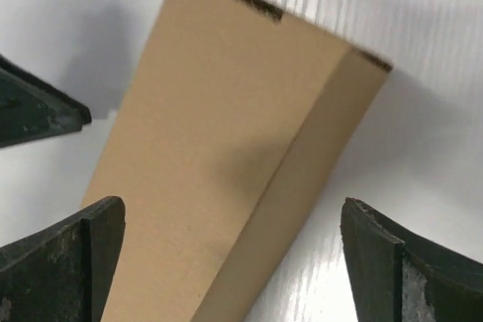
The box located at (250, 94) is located 5 cm from the end effector's fingertips.
